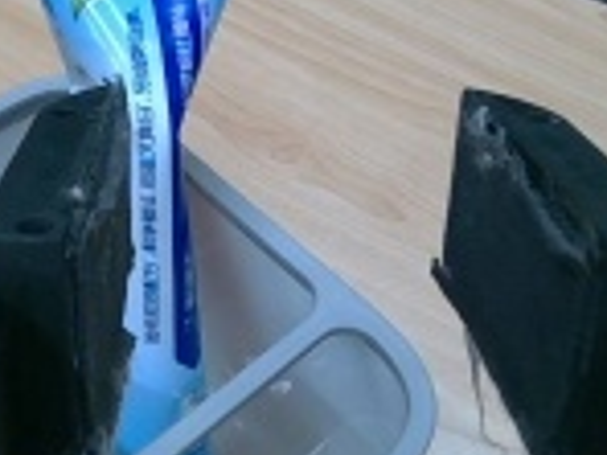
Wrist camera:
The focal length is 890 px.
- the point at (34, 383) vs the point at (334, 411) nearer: point at (34, 383)
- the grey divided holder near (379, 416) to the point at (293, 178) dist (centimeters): 17.8
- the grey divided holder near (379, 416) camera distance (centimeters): 21.3
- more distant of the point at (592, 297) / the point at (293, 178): point at (293, 178)
